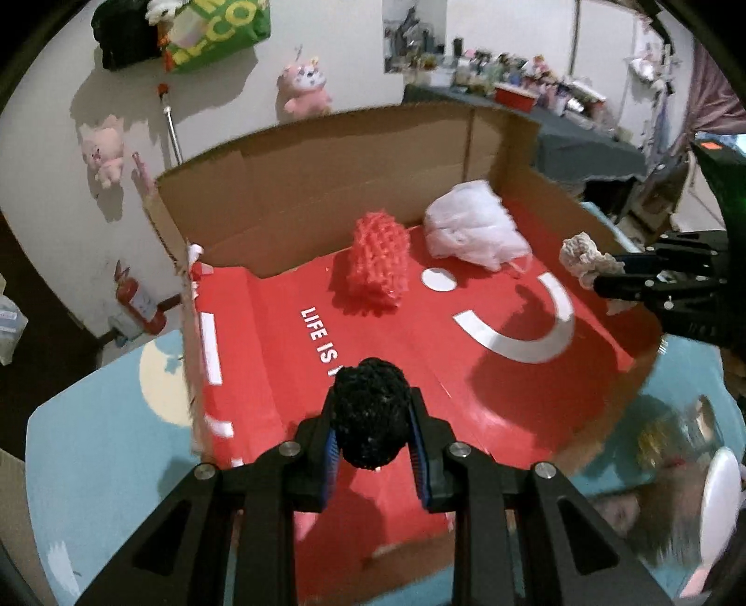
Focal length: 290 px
What's the minimum gripper opening that fits around the black pom-pom at pixel (371, 412)?
1. 0.013 m 2. 0.056 m 3. 0.007 m 4. 0.028 m
Answer:
4.
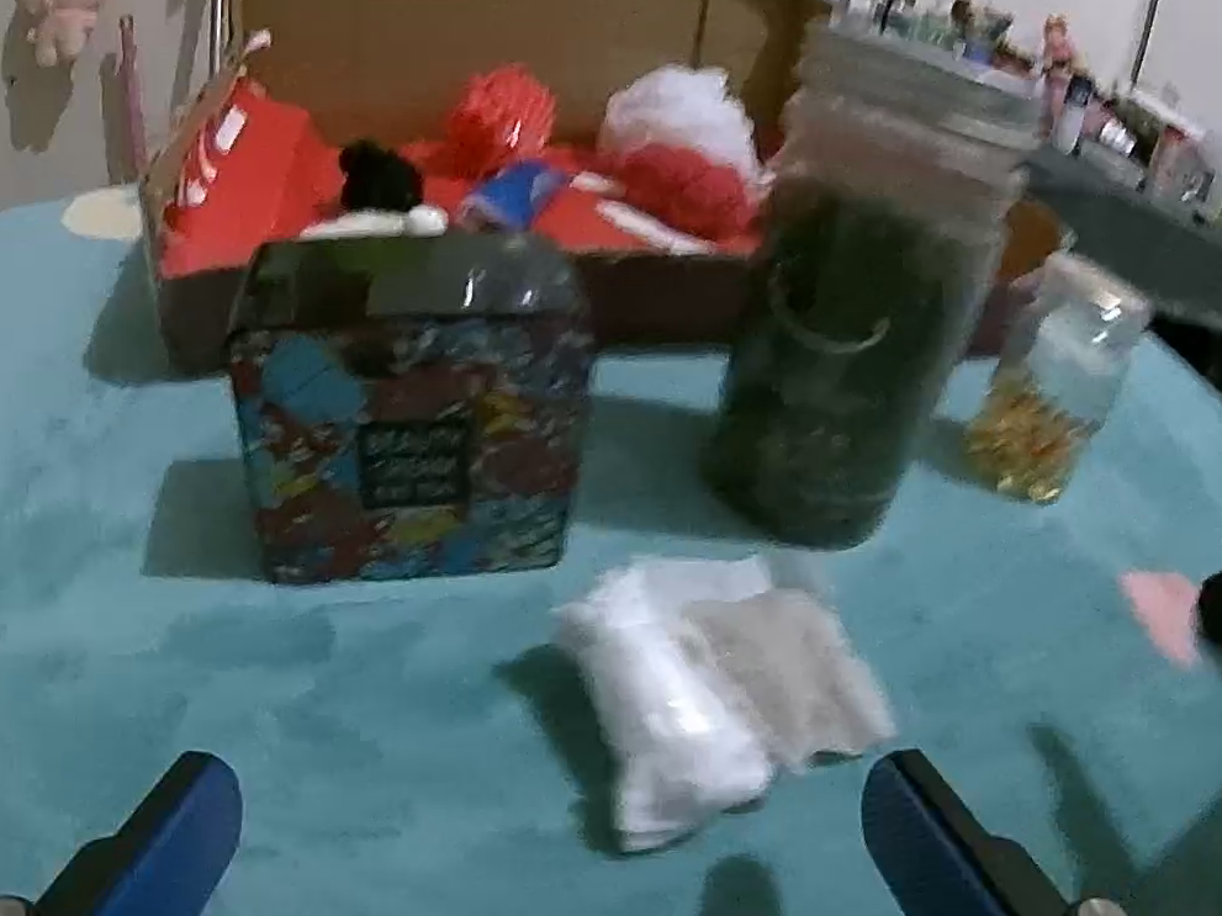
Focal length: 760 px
What's the minimum gripper opening that fits around the patterned tin at pixel (413, 407)?
1. 0.135 m 2. 0.066 m
Answer:
2.
